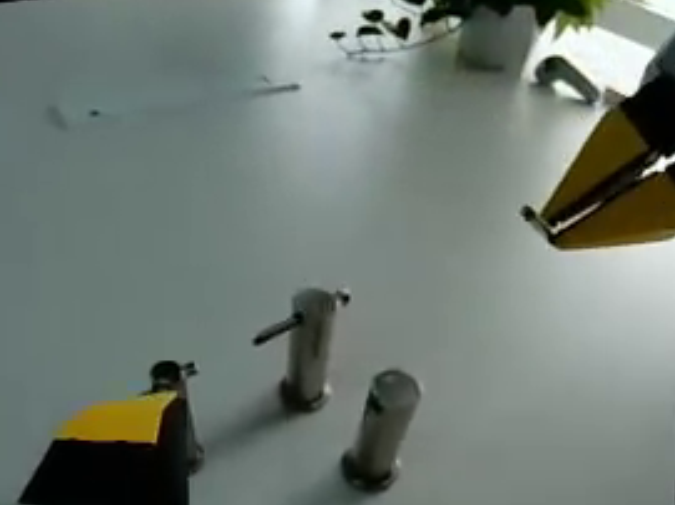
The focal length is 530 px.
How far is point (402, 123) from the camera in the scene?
0.57 m

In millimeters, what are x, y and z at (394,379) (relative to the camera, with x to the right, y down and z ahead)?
(21, 49, 200)

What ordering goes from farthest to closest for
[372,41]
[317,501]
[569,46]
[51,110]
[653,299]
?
1. [569,46]
2. [372,41]
3. [51,110]
4. [653,299]
5. [317,501]

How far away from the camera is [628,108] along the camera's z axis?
0.513 feet

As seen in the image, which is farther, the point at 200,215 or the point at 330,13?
the point at 330,13

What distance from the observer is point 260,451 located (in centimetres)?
23.5

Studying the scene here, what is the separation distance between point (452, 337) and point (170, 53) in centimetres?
54.4

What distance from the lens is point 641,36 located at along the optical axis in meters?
1.98

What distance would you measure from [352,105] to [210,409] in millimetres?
425

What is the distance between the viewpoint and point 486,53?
82.7 centimetres

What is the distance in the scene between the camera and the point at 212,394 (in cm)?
25.6

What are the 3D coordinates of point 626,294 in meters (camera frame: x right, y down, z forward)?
(0.223, 0.039, 0.369)

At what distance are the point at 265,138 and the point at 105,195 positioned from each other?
17.2cm

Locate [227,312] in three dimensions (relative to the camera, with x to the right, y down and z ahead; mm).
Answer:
(-64, 36, 304)

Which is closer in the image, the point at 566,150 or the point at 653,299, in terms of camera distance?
the point at 653,299

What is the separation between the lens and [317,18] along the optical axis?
0.93 metres

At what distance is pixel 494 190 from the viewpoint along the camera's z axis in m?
0.47

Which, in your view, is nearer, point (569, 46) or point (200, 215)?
point (200, 215)

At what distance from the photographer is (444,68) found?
78.2 centimetres

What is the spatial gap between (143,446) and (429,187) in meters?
0.40

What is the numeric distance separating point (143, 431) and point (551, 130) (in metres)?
0.65

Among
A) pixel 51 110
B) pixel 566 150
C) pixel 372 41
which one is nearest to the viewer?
pixel 51 110

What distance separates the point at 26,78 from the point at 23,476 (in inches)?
19.42
